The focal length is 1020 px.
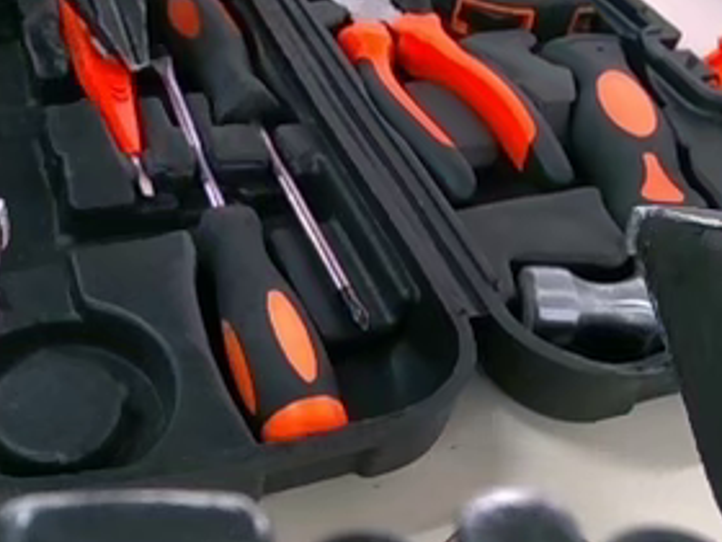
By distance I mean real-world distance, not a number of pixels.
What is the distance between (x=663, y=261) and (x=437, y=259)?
0.622 feet

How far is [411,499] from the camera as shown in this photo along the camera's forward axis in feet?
0.859

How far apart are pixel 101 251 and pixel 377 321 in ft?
0.257

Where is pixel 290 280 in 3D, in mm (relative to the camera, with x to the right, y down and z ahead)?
(-21, 2, 294)

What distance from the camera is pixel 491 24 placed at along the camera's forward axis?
1.335 feet

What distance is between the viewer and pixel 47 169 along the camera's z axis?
0.317m

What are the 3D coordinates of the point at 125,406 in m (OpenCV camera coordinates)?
(-0.057, 0.033, 0.246)

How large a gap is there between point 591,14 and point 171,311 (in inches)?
9.32

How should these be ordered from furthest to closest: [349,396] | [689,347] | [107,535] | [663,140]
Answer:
[663,140]
[349,396]
[689,347]
[107,535]

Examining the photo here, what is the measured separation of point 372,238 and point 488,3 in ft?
0.487

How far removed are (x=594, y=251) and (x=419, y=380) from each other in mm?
73

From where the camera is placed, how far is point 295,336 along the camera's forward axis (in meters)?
0.262

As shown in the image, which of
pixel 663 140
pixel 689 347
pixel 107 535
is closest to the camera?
pixel 107 535

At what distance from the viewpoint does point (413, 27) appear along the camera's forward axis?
1.259 ft

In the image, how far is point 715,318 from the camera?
9.2 cm

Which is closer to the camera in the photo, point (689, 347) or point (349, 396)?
point (689, 347)

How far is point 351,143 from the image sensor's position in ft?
1.051

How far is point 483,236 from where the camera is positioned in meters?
0.305

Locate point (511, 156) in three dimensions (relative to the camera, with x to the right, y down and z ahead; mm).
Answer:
(50, -39, 346)

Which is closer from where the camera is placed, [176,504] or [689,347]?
[176,504]

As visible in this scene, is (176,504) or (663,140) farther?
(663,140)

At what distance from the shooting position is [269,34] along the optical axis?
36.8cm

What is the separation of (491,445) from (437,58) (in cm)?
15.7
